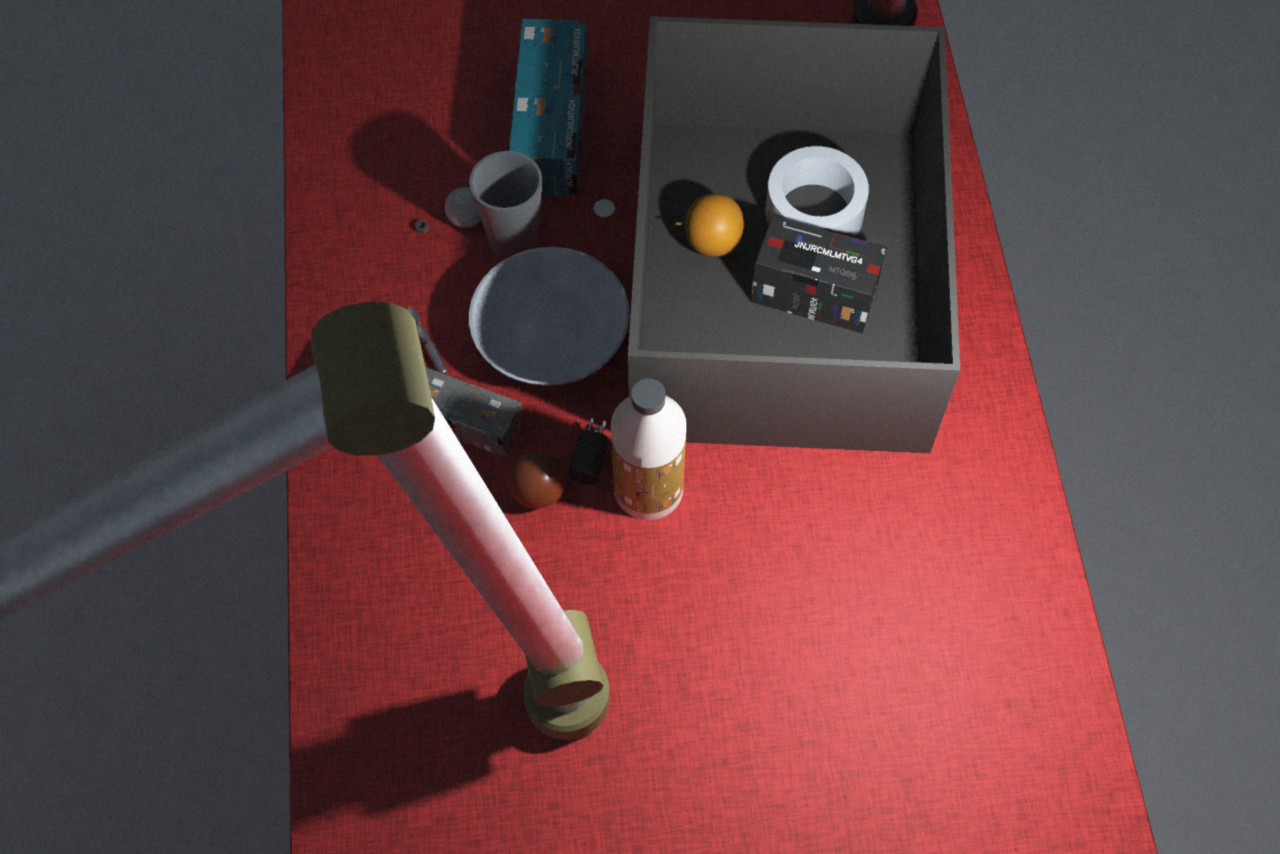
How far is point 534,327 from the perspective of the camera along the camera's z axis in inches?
64.50

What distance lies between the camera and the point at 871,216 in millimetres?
1701

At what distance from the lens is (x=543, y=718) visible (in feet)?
4.646

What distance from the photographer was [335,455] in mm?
1576

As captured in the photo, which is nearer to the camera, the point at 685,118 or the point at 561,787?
the point at 561,787

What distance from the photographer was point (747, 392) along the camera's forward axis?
4.859ft

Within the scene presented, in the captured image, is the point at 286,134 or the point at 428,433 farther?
the point at 286,134

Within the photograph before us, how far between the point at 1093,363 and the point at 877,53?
1111mm

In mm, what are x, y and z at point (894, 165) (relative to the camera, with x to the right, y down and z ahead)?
(279, -287, 1732)

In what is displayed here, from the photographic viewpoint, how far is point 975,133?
9.198 feet

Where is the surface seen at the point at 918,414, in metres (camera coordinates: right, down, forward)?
(0.265, -0.012, 1.502)

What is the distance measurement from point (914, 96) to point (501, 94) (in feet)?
1.510

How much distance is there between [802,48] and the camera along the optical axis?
1.635 metres

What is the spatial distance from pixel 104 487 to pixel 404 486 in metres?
0.175

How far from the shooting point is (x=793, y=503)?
5.085 feet

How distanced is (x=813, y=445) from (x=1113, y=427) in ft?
3.702

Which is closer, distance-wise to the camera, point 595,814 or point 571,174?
point 595,814

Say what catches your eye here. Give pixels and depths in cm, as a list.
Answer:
- ball [462,208]: 166.6 cm
- cup [507,190]: 165.9 cm
